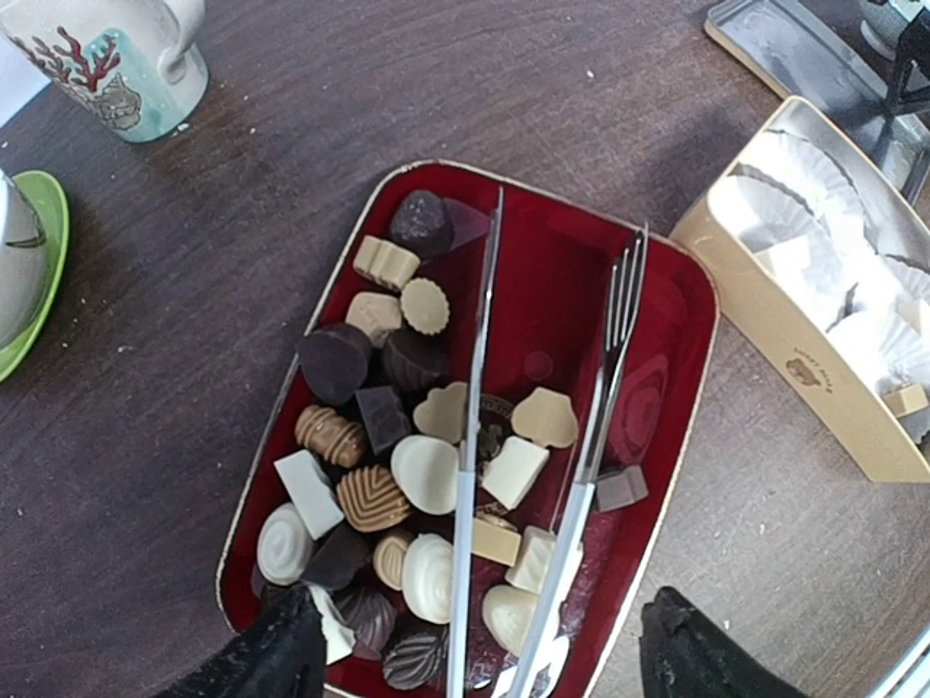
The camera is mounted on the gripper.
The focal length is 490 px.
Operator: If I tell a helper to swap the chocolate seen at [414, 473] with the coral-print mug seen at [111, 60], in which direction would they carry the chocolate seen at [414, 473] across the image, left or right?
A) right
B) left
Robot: B
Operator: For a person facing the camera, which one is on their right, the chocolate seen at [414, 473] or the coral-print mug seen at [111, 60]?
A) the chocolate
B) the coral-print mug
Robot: B
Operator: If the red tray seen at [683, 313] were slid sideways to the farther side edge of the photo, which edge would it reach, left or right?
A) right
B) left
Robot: B
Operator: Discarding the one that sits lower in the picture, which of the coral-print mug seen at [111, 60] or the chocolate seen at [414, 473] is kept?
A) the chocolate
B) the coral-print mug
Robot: B
